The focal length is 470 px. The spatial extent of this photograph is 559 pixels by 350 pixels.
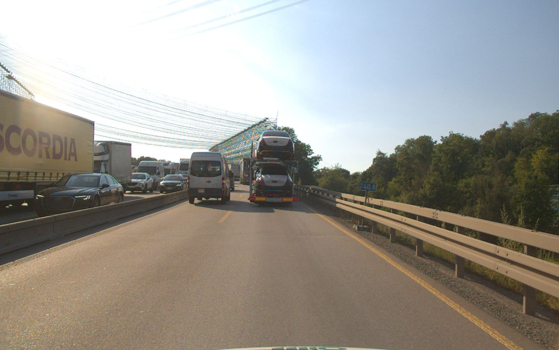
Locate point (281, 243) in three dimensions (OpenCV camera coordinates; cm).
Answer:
(-5, 151, 1053)

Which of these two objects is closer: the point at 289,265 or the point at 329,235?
the point at 289,265

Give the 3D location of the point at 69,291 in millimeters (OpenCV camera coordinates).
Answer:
(-2771, 1460, 6058)

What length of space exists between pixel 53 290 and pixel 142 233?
5908 millimetres

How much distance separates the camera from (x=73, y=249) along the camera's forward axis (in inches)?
369

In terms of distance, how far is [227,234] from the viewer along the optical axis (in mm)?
12066

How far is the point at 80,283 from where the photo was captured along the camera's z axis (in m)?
6.56

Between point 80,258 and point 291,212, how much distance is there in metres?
12.4

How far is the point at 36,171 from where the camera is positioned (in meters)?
17.9

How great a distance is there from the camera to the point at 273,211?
20.3 metres

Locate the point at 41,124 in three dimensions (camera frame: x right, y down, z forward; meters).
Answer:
(-9.47, -1.76, 18.35)

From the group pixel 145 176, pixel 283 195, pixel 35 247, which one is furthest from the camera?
pixel 145 176

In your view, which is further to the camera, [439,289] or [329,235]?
[329,235]

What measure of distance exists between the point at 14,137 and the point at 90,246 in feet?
28.9

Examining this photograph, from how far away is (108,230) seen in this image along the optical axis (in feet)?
41.5

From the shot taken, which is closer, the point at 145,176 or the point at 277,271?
the point at 277,271

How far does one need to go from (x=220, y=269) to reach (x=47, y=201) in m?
10.3

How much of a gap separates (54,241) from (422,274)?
8007mm

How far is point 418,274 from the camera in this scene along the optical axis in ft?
24.0

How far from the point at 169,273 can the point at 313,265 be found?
7.87 feet

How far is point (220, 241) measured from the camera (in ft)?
35.4

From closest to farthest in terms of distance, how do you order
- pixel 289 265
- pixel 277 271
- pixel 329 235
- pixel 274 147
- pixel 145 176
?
pixel 277 271
pixel 289 265
pixel 329 235
pixel 274 147
pixel 145 176

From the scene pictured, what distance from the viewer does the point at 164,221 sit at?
15225 mm
